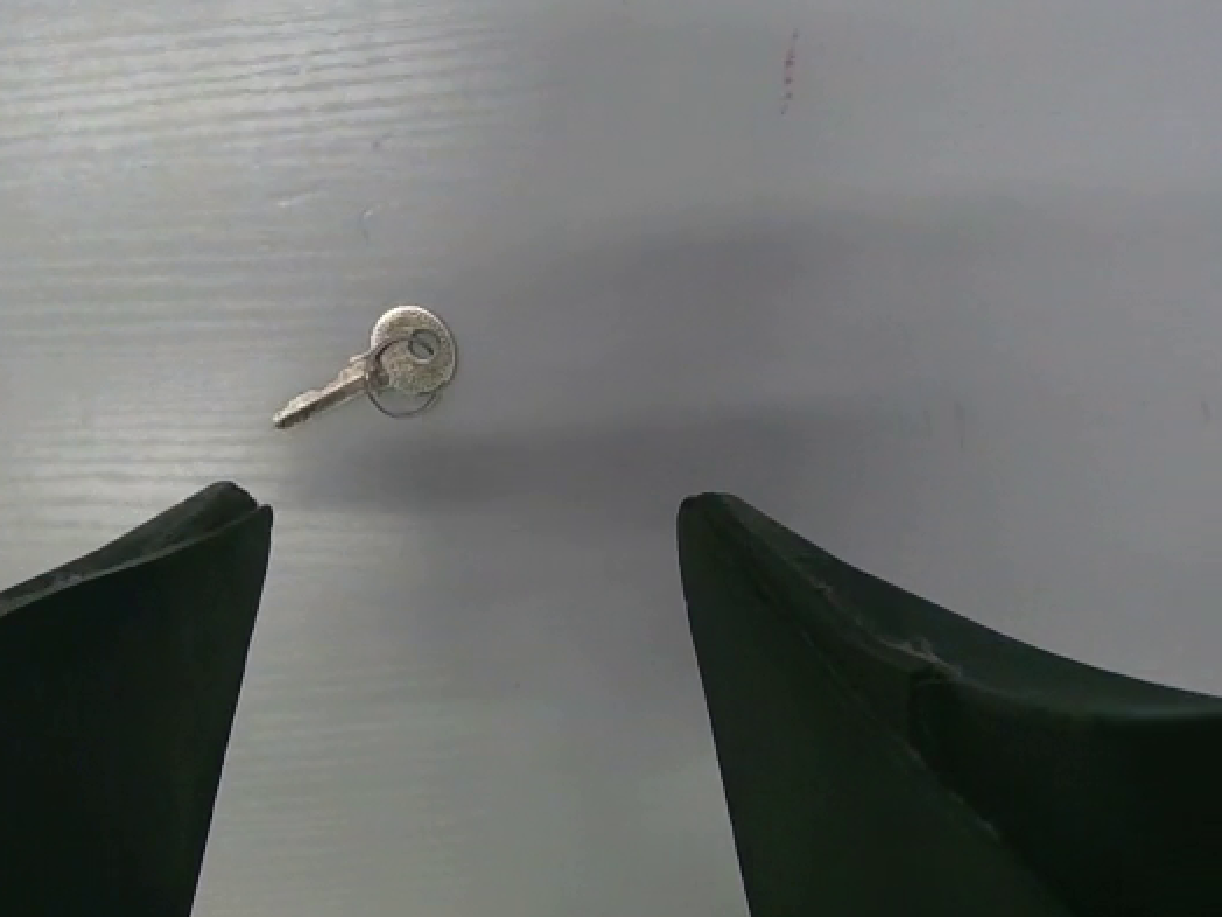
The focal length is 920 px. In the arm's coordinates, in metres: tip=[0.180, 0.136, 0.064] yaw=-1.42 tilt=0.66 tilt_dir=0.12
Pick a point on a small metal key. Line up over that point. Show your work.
Small metal key: at (411, 353)
Spot straight below the gripper: (469, 427)
Error right in the picture ≈ -0.013 m
Error up in the picture ≈ 0.016 m
Picture right, in the arm's axes = (cos(yaw), sin(yaw)) = (cos(-1.42), sin(-1.42)) = (0.150, -0.989)
Picture up, in the arm's axes = (-sin(yaw), cos(yaw)) = (0.989, 0.150)
Move = error right · picture right + error up · picture up = -0.013 · (0.150, -0.989) + 0.016 · (0.989, 0.150) = (0.014, 0.015) m
Target = tip + move = (0.180, 0.136) + (0.014, 0.015) = (0.194, 0.151) m
Distance to move = √(0.014² + 0.015²) = 0.021 m
Already lined up (within 0.02 m)? 0.021 ≥ 0.02, so no
